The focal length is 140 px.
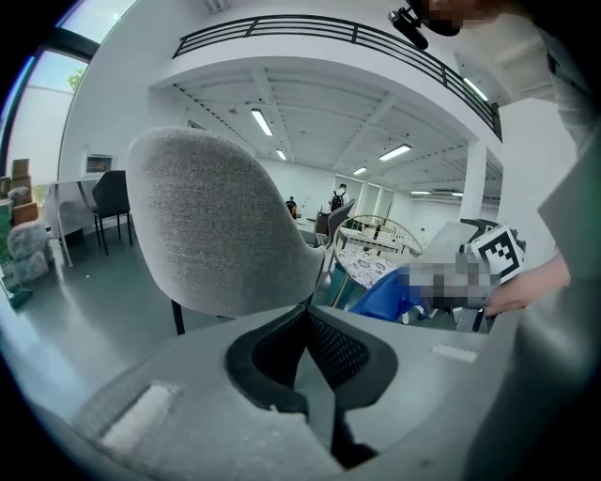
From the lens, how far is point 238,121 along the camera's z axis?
3012 mm

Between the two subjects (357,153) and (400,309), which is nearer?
(400,309)

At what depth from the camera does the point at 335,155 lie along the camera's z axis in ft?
14.567

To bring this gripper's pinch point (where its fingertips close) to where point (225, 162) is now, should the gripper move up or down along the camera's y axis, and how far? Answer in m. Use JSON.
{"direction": "up", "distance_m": 0.125}

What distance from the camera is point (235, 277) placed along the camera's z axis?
17.7cm

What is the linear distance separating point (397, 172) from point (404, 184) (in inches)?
38.98

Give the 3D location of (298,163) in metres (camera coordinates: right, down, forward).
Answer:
(-0.165, -2.909, 5.112)

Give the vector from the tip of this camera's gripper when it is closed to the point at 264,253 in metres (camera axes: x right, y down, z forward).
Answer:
(-0.057, -0.036, 0.068)

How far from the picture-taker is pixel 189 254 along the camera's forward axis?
14.6 cm

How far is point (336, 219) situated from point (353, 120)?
8.350 ft

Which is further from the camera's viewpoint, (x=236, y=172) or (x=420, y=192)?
(x=420, y=192)

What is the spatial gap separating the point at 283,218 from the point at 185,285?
0.571ft

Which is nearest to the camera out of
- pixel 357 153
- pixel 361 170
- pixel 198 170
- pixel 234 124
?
pixel 198 170

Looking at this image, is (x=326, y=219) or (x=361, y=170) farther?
(x=361, y=170)

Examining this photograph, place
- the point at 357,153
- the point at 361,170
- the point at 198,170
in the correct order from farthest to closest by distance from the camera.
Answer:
the point at 361,170 → the point at 357,153 → the point at 198,170

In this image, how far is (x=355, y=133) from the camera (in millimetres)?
2743

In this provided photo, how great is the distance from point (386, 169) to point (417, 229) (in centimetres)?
297.6

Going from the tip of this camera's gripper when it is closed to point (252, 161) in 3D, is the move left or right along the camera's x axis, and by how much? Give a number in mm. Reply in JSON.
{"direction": "left", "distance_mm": 57}

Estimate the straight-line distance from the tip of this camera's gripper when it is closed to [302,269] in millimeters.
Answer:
131

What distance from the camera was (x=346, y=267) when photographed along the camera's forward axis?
601mm

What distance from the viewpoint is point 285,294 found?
0.241 meters

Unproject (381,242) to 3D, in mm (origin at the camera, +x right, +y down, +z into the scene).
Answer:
(860, 38, 1431)

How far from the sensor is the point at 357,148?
3531mm

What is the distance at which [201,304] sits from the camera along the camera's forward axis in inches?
7.54

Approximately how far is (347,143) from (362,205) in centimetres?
262.8

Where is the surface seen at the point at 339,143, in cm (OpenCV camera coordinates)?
(103.6, -269.4, 348.4)

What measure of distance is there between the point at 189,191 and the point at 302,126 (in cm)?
395.2
